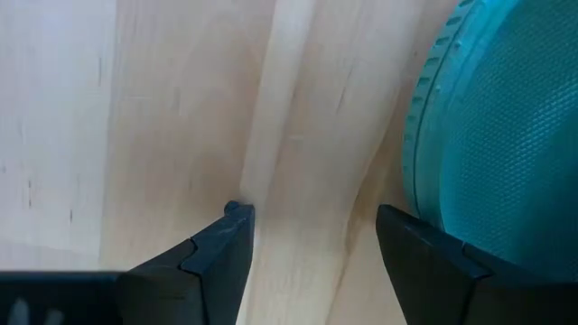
Input: What depth does the camera see the spot at (17,197) at?
Output: 0.099 meters.
Input: Could you check which is nearer to the camera, the spot at (523,309) or the spot at (362,171)?
Output: The spot at (523,309).
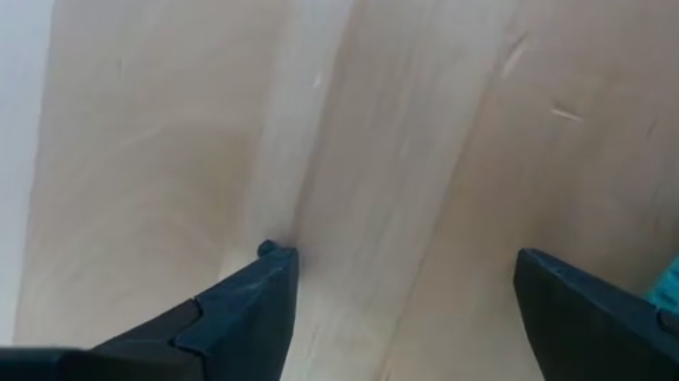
Input: What depth does the camera see the spot at (470,210) at?
Output: 0.105 meters.
